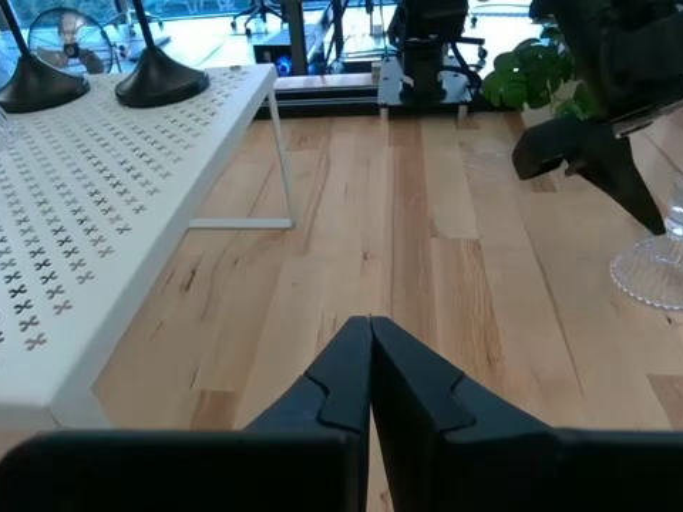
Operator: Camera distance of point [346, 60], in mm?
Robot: 2720
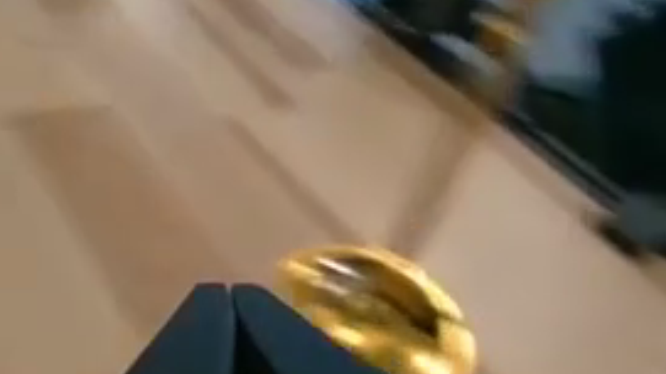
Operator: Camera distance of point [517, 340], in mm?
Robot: 318
